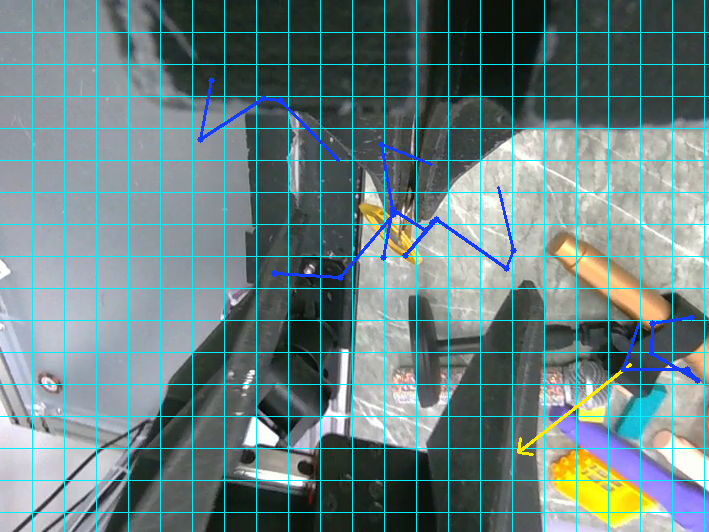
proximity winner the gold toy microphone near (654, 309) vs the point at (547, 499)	The gold toy microphone near (654, 309)
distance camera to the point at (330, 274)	0.519 m
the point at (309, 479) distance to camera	0.156 m
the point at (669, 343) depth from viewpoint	0.411 m
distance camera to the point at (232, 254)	0.546 m
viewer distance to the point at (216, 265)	0.560 m
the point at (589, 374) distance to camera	0.463 m
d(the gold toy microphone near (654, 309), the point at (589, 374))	0.092 m
